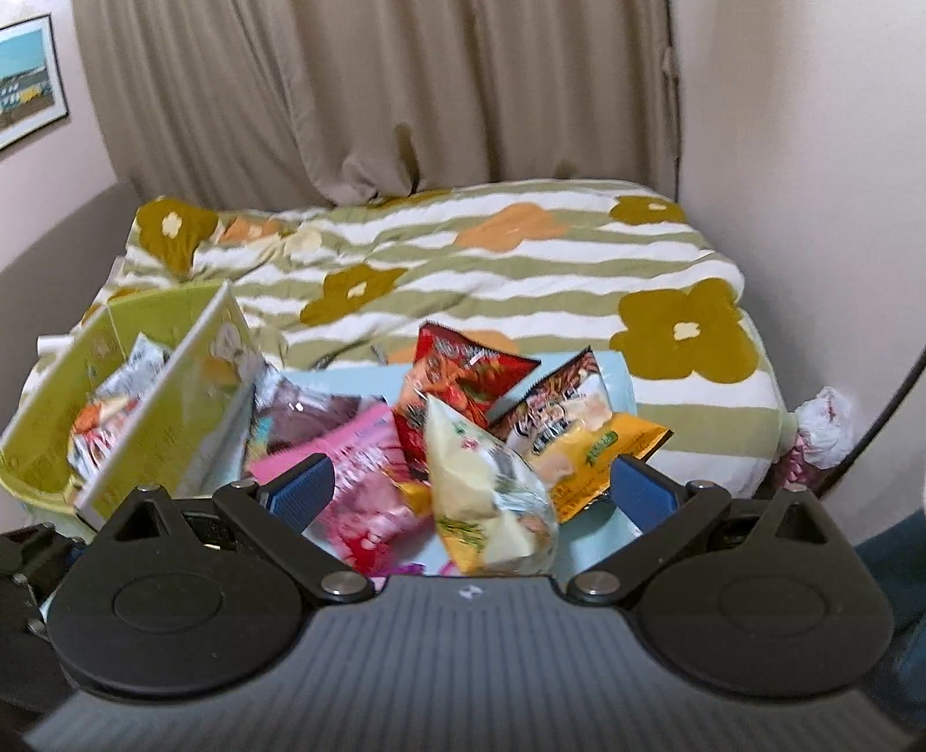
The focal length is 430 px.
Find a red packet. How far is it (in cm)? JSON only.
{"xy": [456, 376], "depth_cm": 33.5}
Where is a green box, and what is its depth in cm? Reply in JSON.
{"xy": [155, 398], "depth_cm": 29.8}
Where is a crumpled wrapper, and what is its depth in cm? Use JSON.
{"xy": [821, 428], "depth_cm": 58.6}
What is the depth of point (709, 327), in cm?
66.7
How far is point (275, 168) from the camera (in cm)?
138.5
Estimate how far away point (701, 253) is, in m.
0.84
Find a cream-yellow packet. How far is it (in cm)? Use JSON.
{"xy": [486, 492], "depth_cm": 21.3}
